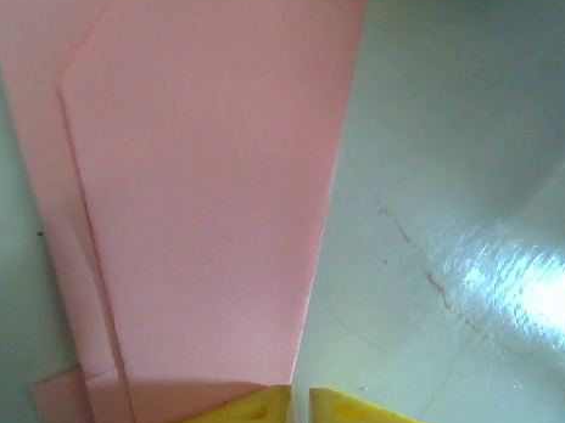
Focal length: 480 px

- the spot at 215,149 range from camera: 7.7 cm.
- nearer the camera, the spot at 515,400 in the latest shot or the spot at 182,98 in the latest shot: The spot at 182,98 in the latest shot.
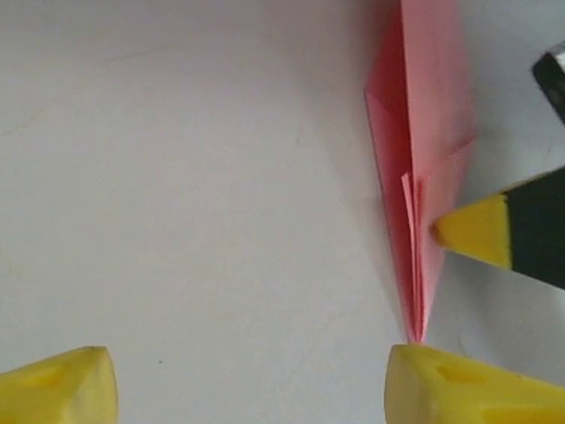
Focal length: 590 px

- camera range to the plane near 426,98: 32.5 cm.
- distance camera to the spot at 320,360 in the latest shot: 27.5 cm.
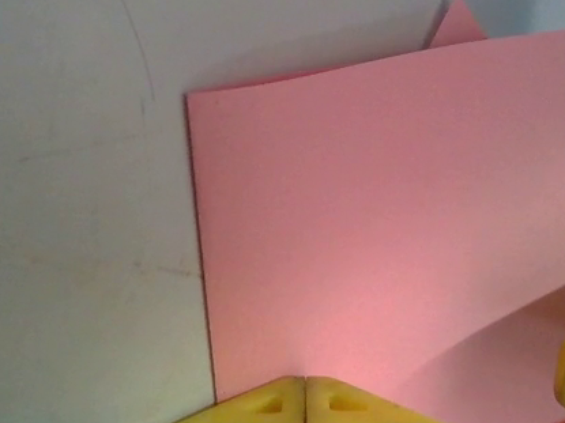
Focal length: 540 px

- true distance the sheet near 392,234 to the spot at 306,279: 2.0 cm.
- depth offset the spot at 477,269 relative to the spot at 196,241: 4.0 cm.
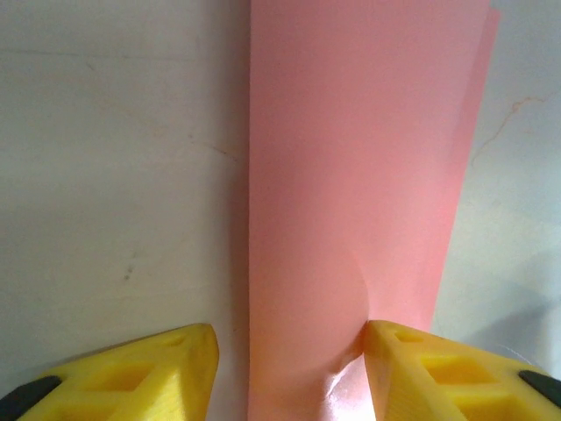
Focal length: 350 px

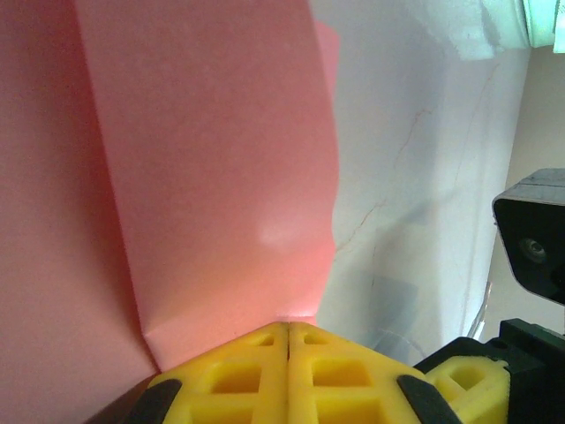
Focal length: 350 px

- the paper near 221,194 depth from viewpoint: 7.3 cm.
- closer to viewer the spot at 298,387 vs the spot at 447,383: The spot at 298,387.
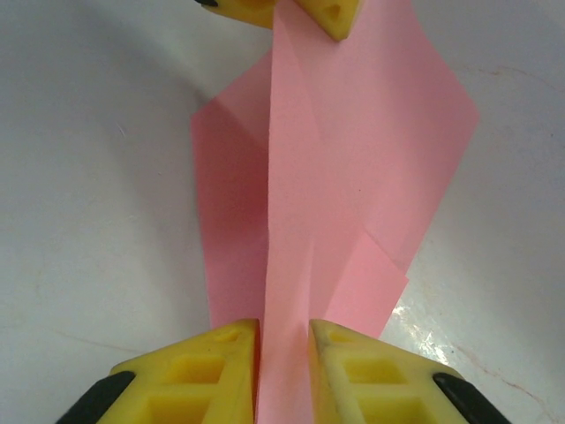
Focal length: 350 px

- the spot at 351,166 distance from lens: 13.6 cm.
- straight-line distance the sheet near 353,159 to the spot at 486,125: 8.3 cm.
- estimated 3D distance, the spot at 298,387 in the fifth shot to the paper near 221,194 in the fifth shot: 4.0 cm.
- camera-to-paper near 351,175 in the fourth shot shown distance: 10.2 cm.
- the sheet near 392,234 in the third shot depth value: 9.7 cm.
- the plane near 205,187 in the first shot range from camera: 7.7 cm.
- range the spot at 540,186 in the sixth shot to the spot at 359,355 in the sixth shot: 14.8 cm.
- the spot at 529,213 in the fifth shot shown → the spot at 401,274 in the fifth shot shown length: 7.4 cm.
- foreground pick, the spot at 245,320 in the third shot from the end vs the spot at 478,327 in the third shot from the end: The spot at 245,320 in the third shot from the end.
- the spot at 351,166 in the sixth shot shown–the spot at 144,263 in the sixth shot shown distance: 8.3 cm.
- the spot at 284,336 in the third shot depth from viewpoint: 8.6 cm.
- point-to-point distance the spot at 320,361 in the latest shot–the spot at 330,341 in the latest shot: 0.7 cm.
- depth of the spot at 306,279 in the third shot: 8.6 cm.
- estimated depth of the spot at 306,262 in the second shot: 27.0 cm.
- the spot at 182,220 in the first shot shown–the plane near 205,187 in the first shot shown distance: 0.6 cm.
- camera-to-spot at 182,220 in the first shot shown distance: 7.5 cm.
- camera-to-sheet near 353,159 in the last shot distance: 13.7 cm.
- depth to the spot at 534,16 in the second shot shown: 42.2 cm.
